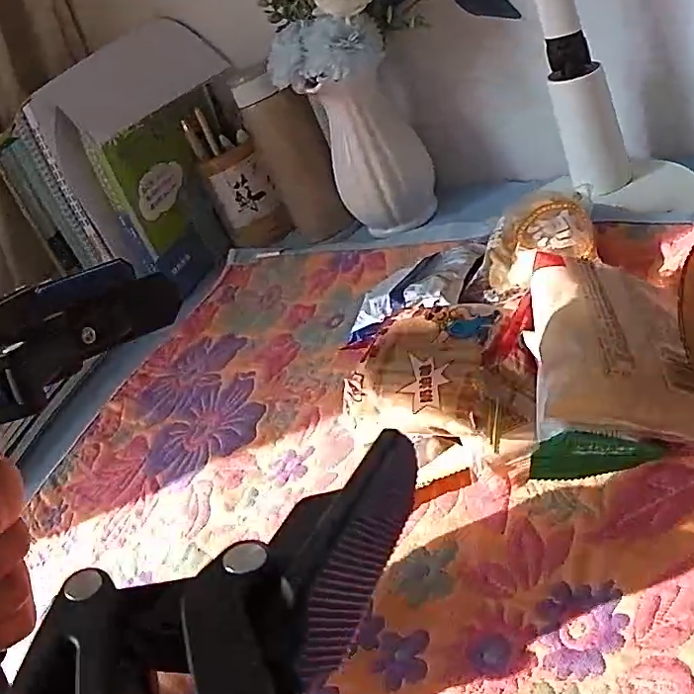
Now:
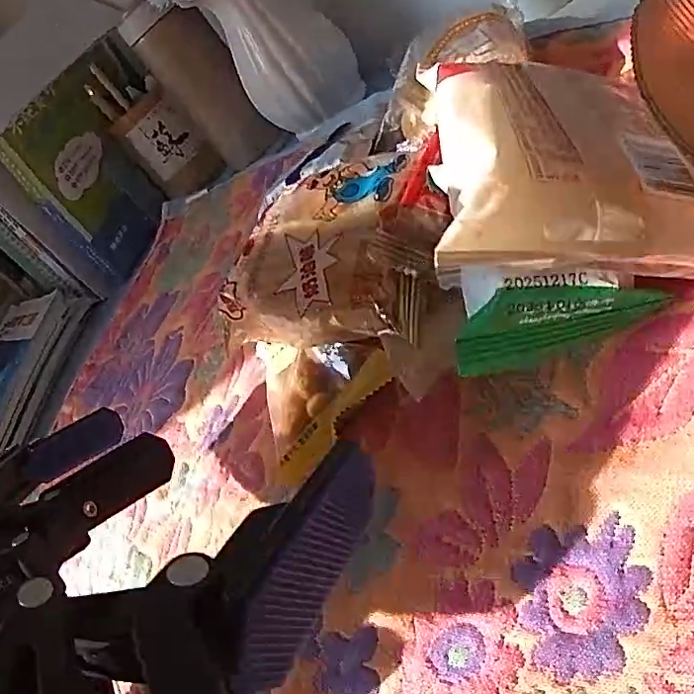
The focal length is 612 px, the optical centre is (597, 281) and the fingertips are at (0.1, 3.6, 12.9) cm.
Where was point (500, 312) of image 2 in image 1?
[562, 446]
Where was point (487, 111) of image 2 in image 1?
[575, 308]
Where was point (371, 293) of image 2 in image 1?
[471, 410]
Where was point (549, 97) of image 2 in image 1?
[614, 304]
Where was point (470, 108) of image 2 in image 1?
[562, 301]
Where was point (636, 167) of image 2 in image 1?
[665, 369]
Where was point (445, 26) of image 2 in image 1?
[532, 196]
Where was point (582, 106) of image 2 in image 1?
[634, 312]
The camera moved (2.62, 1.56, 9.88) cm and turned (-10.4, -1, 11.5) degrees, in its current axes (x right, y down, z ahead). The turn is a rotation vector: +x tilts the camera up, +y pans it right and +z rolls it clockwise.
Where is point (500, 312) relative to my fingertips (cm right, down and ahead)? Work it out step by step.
Same point in image 1: (562, 446)
Lens distortion: small
Corrected for the turn = (562, 446) rotated by (10.4, 1, -11.5) degrees = (595, 334)
Disparity in x = 595 - 500 = 95 px
Pixels from centre = 595 - 597 = -2 px
Depth = (focal length * move right - pixels from centre * move ahead) / disparity = (612 * 2.62 - (-2) * 9.88) / 95 = (1603.44 - (-19.76)) / 95 = 1623.2 / 95 = 17.1 cm
Right of the camera = (x - centre x) * depth / focal length = (500 - 597) * 17.1 / 612 = -2.7 cm
Down from the camera = (y - centre y) * depth / focal length = (312 - 281) * 17.1 / 612 = 0.9 cm
From the fingertips = (right, down, depth) - fingertips = (-2.7, 0.9, 17.1) - (0.1, 3.6, 12.9) = (-2.8, -2.7, 4.2) cm
Between the fingers? no
